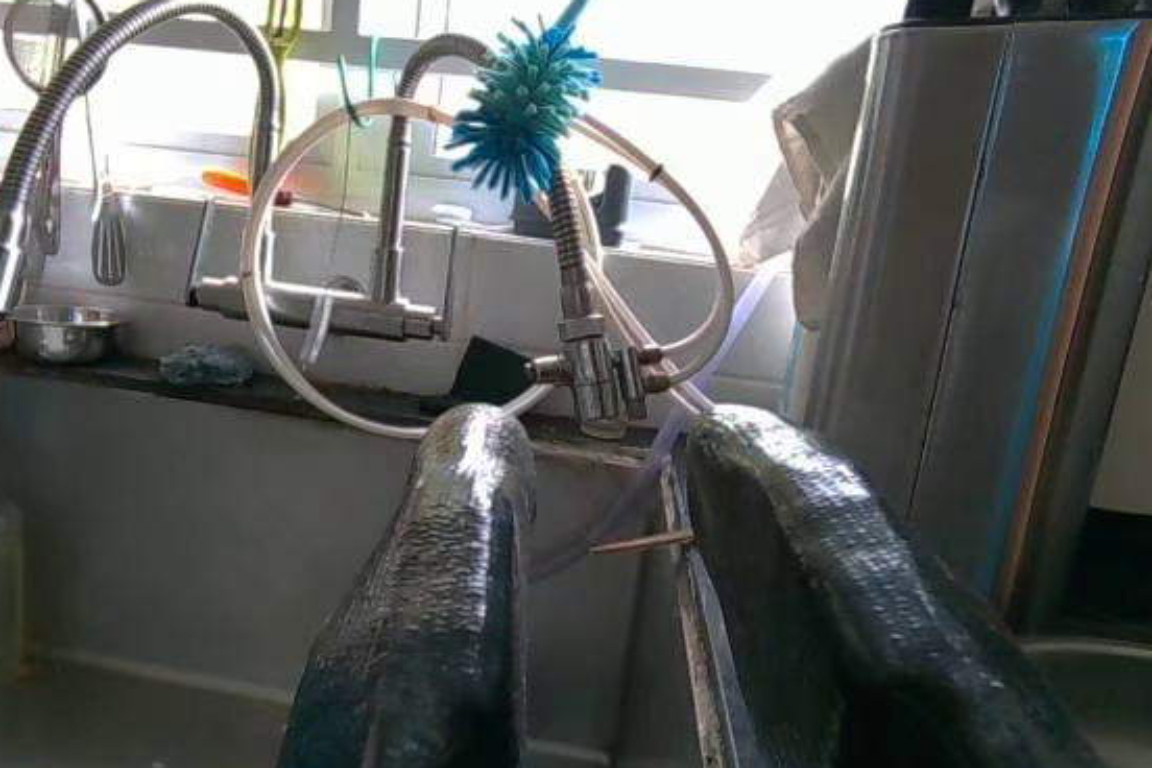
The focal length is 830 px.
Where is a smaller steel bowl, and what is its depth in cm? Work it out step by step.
Location: (53, 334)
Edge pixels: (16, 331), (114, 338)
Size in pixels = √((114 - 16)² + (338 - 331)²) = 98 px
Real size ≈ 7.1 cm
Depth = focal length × real size / size in pixels = 830 × 7.1 / 98 = 60.1 cm
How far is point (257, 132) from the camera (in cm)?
58.1
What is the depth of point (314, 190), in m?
0.636
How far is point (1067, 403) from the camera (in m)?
0.307
